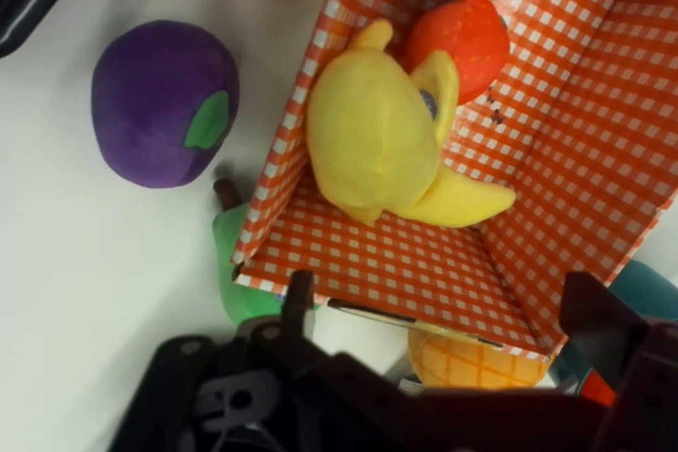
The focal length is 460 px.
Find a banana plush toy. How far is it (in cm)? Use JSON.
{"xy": [466, 199], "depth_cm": 22.2}
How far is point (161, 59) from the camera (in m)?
0.201
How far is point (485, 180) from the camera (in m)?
0.301
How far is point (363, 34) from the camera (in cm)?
20.8
